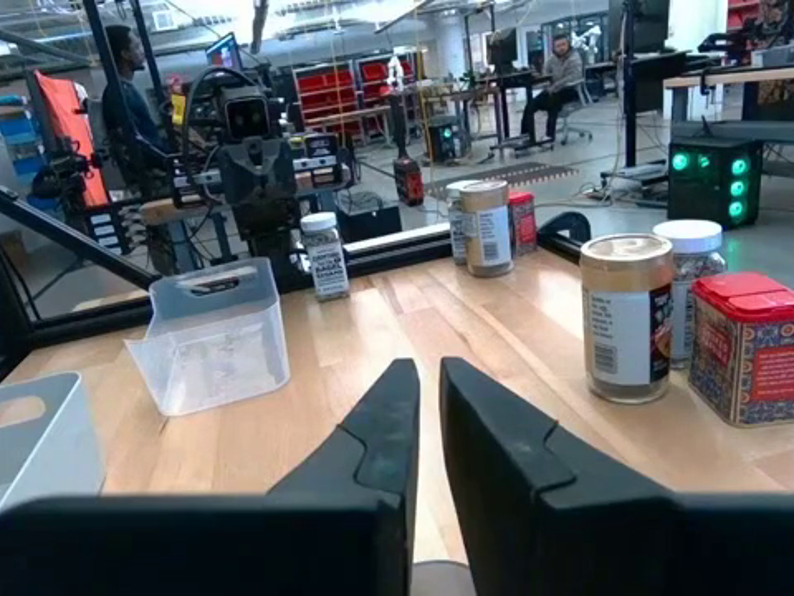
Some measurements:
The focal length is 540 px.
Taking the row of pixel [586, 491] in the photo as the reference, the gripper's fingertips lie above it.
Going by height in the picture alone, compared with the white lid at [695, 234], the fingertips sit lower.
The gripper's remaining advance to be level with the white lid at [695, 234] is 28.2 centimeters.
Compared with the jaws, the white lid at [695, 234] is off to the right.
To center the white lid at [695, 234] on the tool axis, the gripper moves 22.3 centimeters to the right and 3.7 centimeters down.
